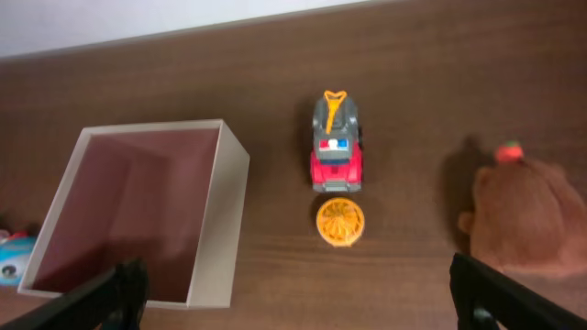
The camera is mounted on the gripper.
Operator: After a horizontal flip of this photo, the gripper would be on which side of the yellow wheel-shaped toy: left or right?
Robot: Right
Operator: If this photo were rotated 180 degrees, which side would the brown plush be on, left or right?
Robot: Left
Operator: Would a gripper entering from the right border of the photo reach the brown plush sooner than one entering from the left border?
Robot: Yes
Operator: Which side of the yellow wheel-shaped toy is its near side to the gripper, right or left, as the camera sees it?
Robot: Left
